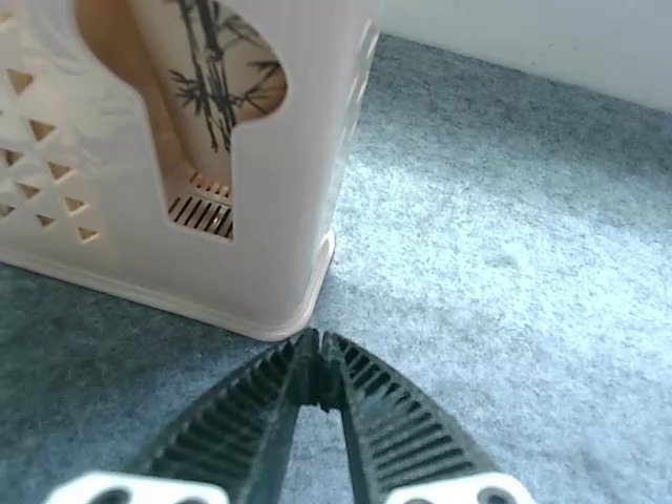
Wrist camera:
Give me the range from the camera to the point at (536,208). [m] 0.274
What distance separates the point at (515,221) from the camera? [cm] 26.4
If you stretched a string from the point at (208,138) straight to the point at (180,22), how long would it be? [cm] 3.3
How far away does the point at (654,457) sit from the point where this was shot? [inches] 7.5
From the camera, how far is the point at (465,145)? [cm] 30.1
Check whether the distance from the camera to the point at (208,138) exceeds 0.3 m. No
